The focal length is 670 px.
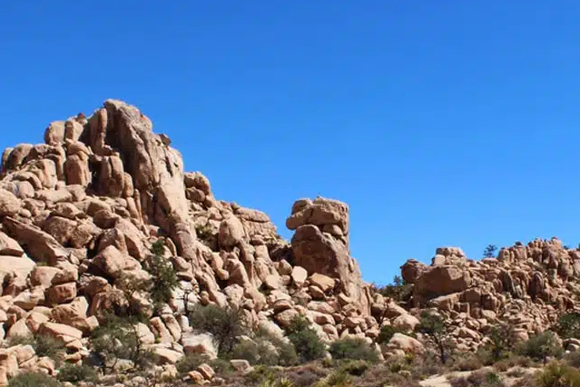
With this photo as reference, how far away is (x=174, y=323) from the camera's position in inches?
1696

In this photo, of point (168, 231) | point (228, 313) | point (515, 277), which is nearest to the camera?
point (228, 313)

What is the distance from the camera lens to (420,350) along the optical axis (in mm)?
44617

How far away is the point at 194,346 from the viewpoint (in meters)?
39.0

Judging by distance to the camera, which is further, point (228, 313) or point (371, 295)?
point (371, 295)

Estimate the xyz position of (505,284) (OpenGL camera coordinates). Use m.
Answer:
(20.67, -8.79, -62.99)

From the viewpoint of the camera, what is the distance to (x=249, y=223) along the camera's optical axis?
62.1m

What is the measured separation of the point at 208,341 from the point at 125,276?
7581mm

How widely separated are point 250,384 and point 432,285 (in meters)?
36.6

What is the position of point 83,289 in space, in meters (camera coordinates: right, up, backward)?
(-13.17, -6.17, -43.27)

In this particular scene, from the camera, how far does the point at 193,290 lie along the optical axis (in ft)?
157

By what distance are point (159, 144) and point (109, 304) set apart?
62.4 feet

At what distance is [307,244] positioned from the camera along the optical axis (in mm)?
59556

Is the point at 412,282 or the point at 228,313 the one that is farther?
the point at 412,282

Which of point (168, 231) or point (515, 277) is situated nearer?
point (168, 231)

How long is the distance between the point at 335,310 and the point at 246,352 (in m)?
16.3

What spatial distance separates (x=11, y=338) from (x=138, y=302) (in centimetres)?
836

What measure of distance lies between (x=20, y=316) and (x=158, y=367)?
30.4 ft

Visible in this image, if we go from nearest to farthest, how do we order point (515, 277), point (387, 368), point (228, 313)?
point (387, 368)
point (228, 313)
point (515, 277)

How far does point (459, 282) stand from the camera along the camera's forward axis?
200 feet

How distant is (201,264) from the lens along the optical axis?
51.4 m

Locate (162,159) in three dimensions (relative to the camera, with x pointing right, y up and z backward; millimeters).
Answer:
(-10584, 2771, -56993)

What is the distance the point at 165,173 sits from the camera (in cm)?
5609
